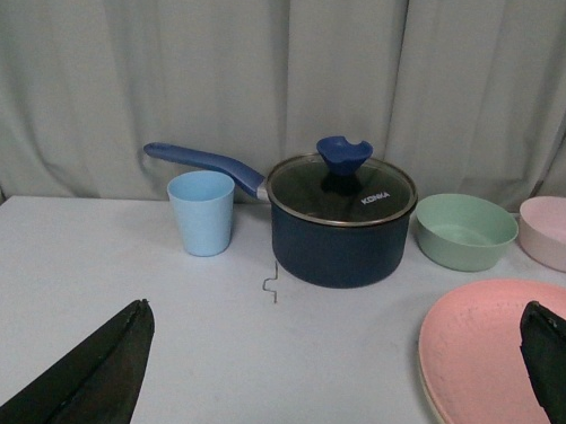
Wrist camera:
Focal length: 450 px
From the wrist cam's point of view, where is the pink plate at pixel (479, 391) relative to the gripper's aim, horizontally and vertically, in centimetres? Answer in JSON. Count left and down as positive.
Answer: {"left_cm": -15.3, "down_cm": 25.0}
